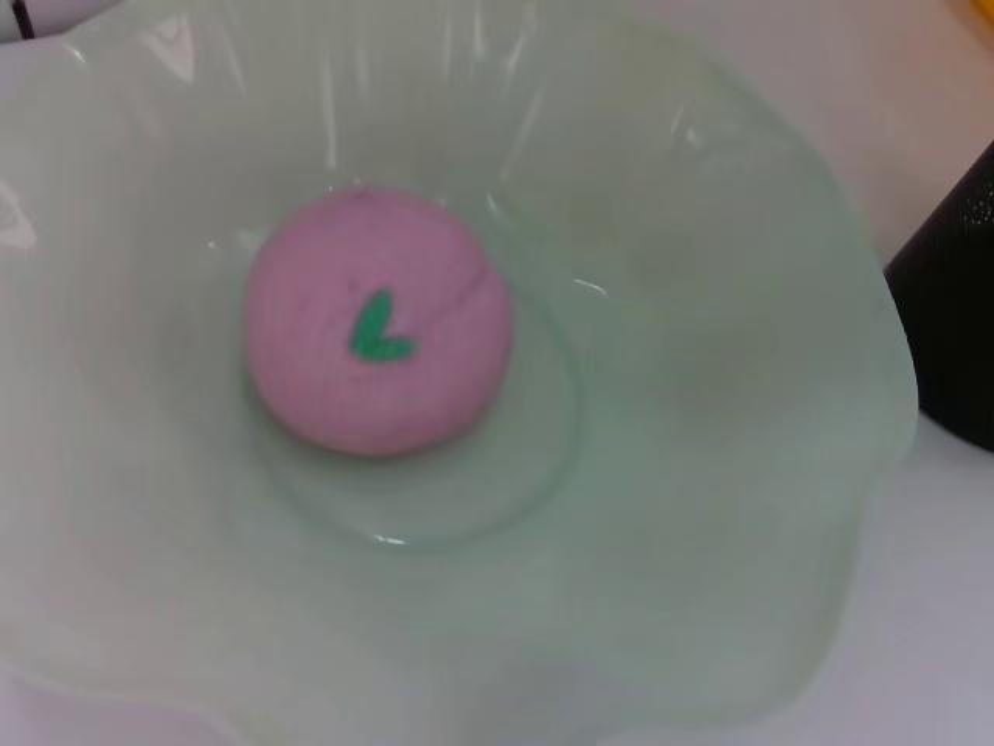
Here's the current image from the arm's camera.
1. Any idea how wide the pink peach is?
About 6.3 cm.
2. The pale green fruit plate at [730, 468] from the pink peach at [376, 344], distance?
About 10.1 cm.
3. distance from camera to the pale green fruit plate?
About 24.8 cm.
